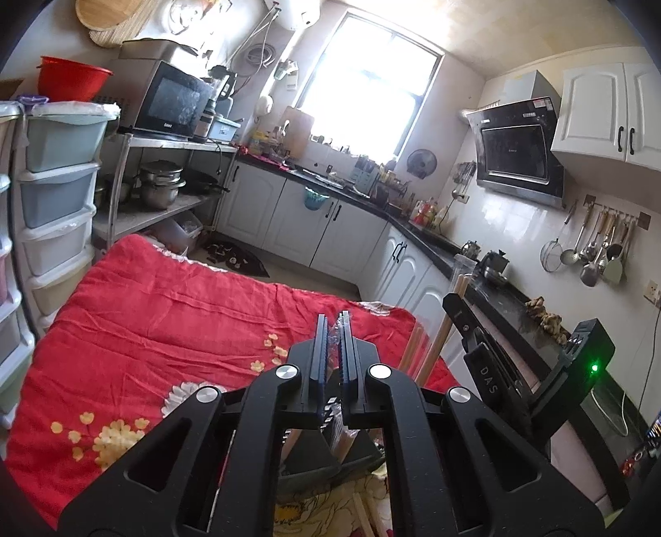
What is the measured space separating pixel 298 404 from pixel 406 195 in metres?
2.41

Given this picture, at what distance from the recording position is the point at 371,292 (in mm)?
1750

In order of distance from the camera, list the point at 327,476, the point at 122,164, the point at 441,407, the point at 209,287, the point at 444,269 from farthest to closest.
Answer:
the point at 444,269 → the point at 122,164 → the point at 209,287 → the point at 327,476 → the point at 441,407

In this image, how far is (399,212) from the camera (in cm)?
209.2

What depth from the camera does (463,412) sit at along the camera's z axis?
57mm

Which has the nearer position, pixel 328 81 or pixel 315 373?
pixel 315 373

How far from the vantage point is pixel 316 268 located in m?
2.04

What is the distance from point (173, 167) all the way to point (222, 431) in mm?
1338

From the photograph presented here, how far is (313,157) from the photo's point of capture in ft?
7.29

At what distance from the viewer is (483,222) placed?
5.218 feet

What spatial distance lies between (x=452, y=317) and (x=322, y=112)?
2.45 meters

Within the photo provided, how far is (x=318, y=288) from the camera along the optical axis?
1.96 meters

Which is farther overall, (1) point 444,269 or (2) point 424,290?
(2) point 424,290

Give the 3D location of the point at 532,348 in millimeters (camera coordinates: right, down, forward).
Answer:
(494, 208, 448)

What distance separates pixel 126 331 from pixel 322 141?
7.510ft

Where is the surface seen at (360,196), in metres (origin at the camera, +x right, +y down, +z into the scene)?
(0.263, -0.567, 2.104)

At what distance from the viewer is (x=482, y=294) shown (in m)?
0.75
